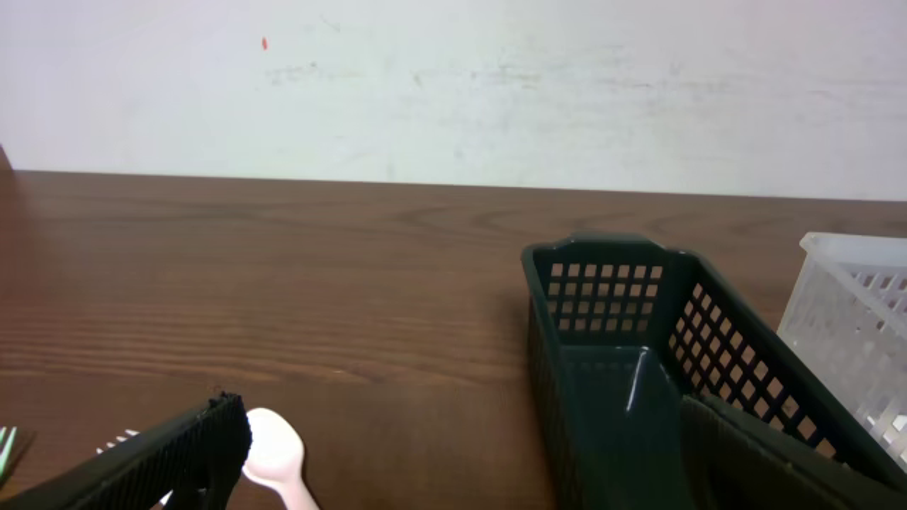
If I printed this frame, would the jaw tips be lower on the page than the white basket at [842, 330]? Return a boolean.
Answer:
true
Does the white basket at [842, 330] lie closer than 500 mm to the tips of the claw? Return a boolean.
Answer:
true
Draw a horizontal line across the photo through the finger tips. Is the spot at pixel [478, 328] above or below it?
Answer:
above
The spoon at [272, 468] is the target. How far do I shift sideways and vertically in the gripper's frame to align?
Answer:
left by 102 mm and down by 145 mm
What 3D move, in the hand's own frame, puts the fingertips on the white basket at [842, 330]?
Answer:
right by 261 mm, down by 109 mm and forward by 184 mm
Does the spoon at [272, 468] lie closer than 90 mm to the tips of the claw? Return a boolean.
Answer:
false
